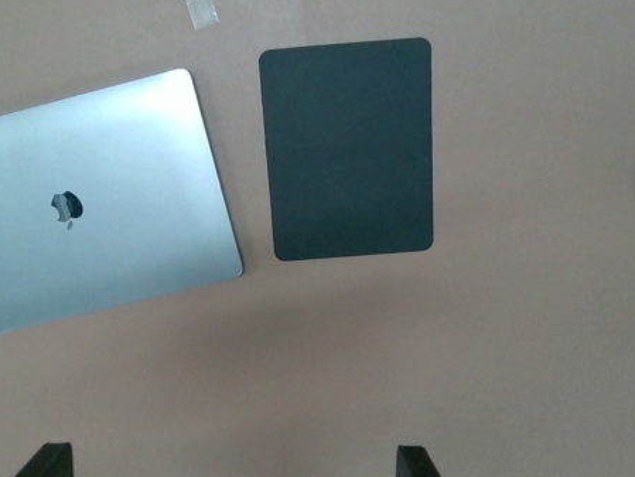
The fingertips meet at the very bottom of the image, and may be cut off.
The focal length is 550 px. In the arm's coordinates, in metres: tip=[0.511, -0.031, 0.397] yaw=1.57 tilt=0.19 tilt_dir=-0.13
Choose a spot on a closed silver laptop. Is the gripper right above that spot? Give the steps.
Closed silver laptop: pixel (70, 200)
Where the gripper would land: (269, 204)
Gap right in the image ≈ -0.197 m
Gap up in the image ≈ 0.009 m
Image right, in the arm's axes = (cos(yaw), sin(yaw)) = (cos(1.57), sin(1.57)) = (0.001, 1.000)
Image up, in the arm's axes = (-sin(yaw), cos(yaw)) = (-1.000, 0.001)
Move = gap right × image right + gap up × image up = -0.197 × (0.001, 1.000) + 0.009 × (-1.000, 0.001) = (-0.009, -0.197) m
New position = tip + move = (0.511, -0.031) + (-0.009, -0.197) = (0.502, -0.228) m
Length of the move = √((-0.009)² + (-0.197)²) = 0.197 m
Lined up (within 0.02 m)? 0.197 ≥ 0.02, so no
